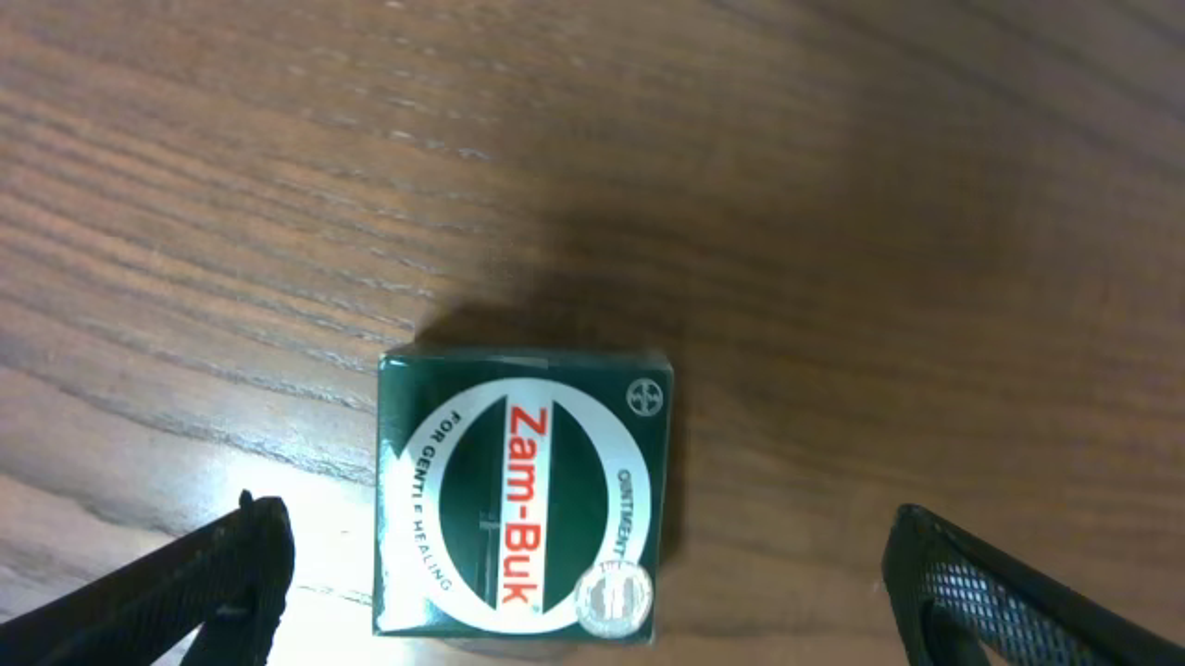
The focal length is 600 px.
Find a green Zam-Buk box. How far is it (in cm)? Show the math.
Location: (524, 431)
Edge pixels: (378, 491), (661, 498)
Span in the image = √((661 - 378)² + (498 - 491)²) = 283 px
Physical span ≈ 5.8 cm
Distance from the camera = focal length · physical span / span in the image = 600 · 5.8 / 283 = 12.3 cm
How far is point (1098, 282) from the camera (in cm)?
16.0
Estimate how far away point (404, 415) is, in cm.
12.1
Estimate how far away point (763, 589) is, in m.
0.158
